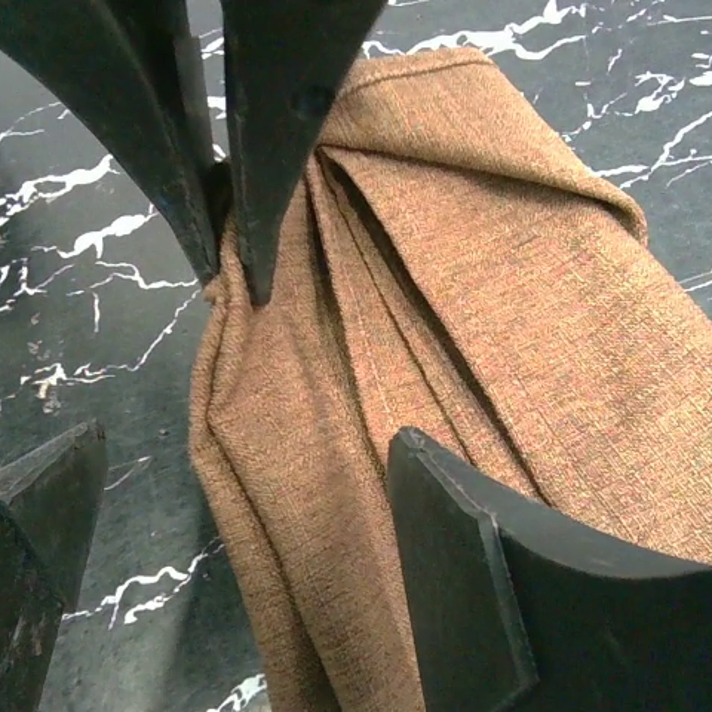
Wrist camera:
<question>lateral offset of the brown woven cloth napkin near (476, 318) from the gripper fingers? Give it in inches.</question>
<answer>2.7 inches right</answer>
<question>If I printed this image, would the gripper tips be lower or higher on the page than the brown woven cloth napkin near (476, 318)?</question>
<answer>lower</answer>
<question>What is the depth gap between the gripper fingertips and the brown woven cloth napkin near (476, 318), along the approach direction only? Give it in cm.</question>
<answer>5.0 centimeters</answer>
